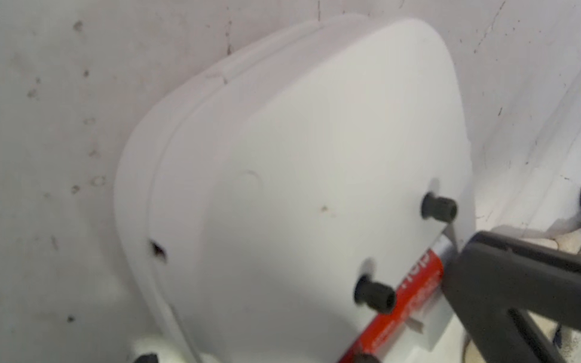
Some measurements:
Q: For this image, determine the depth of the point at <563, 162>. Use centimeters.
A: 31.2 centimeters from the camera.
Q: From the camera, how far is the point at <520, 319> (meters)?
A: Somewhere near 0.110 meters.
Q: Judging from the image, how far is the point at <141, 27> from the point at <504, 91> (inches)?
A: About 8.1 inches, straight-line.
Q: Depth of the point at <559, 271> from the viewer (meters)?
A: Roughly 0.102 meters.
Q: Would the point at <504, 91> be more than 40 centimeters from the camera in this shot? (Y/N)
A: N.
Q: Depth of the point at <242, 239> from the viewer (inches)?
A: It's 2.7 inches away.
